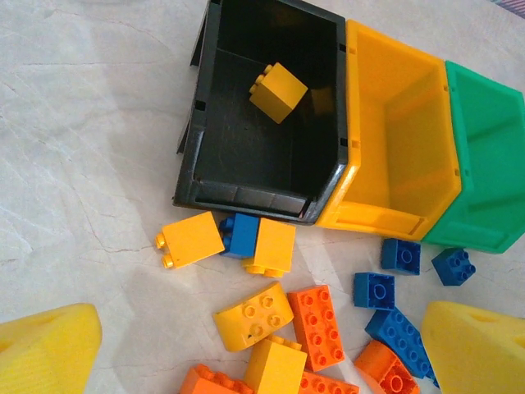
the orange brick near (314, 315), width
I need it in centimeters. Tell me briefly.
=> Edge to edge, the orange brick near (314, 315) spans 3.5 cm.
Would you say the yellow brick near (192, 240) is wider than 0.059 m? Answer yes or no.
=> No.
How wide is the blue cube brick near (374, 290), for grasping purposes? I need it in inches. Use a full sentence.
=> A gripper closing on the blue cube brick near (374, 290) needs an opening of about 1.5 in.
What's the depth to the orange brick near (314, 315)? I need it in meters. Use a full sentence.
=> In this image, the depth of the orange brick near (314, 315) is roughly 0.264 m.
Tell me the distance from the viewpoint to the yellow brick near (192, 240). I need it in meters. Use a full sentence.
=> Along the camera's viewing axis, the yellow brick near (192, 240) is 0.234 m out.
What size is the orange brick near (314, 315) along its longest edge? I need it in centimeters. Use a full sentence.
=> The physical length of the orange brick near (314, 315) comes to roughly 6.3 cm.
